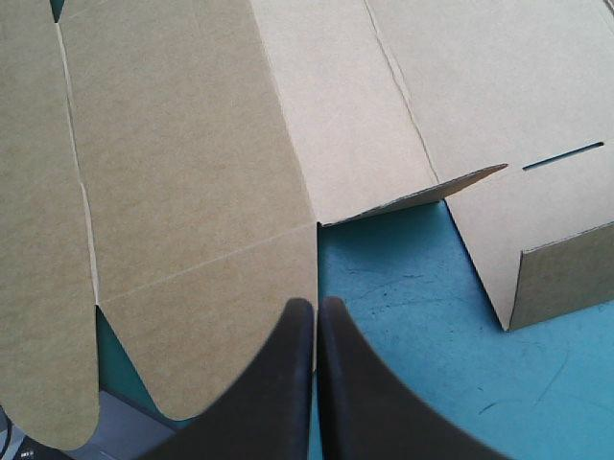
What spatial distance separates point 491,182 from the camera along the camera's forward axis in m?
0.354

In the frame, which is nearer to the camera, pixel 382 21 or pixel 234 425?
pixel 234 425

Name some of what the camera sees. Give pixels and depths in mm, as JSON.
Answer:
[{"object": "flat panel", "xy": [193, 144], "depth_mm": 388}, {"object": "raised wall", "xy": [566, 278], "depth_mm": 269}]

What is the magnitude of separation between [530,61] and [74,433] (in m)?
0.441

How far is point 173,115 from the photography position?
39.8 centimetres

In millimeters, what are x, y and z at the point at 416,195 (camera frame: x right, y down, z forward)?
(66, -7, 281)

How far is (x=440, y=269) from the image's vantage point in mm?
341

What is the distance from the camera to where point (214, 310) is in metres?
0.347

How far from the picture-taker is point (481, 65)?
0.384 metres

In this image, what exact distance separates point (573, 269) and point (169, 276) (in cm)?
26.7

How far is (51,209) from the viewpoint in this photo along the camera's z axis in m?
0.392

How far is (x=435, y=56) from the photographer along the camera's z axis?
0.391m

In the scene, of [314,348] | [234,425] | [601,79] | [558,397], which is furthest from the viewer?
[601,79]

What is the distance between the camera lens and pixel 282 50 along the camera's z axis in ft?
1.337

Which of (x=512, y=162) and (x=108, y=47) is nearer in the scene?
(x=512, y=162)

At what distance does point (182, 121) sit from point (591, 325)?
338 millimetres

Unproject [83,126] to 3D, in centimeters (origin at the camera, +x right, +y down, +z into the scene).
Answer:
(-19.0, -6.9, 40.9)

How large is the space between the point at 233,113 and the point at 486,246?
0.223m
